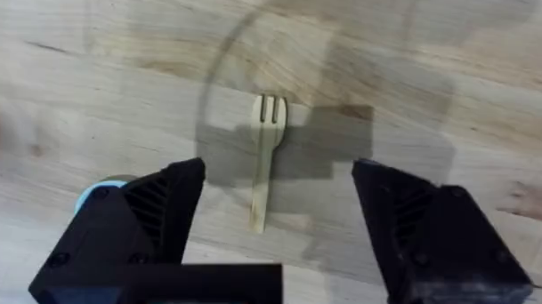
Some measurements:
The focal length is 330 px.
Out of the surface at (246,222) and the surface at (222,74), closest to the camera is the surface at (222,74).
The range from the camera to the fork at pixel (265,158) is 24.4cm.
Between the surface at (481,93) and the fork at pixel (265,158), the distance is 15.6cm.
